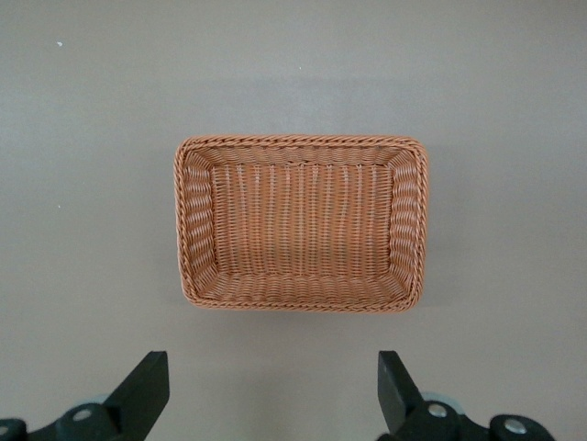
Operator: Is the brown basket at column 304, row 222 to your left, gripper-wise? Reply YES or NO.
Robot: NO
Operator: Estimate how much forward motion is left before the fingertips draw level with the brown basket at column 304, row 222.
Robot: 38.9 centimeters
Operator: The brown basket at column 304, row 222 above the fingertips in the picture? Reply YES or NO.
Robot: YES
